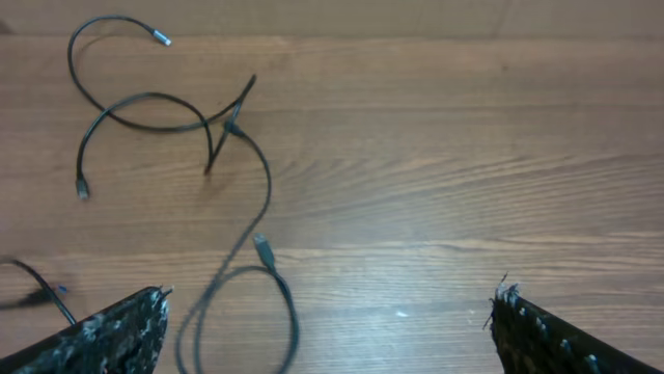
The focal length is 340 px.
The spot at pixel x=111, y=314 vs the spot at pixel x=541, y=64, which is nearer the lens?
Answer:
The spot at pixel x=111, y=314
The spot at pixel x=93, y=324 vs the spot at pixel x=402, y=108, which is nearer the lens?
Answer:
The spot at pixel x=93, y=324
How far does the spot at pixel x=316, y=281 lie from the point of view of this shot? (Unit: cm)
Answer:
38.2 centimeters
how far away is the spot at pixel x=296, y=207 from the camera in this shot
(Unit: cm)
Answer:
42.3 centimeters
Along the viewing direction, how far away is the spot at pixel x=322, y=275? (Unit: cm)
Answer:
38.5 centimeters
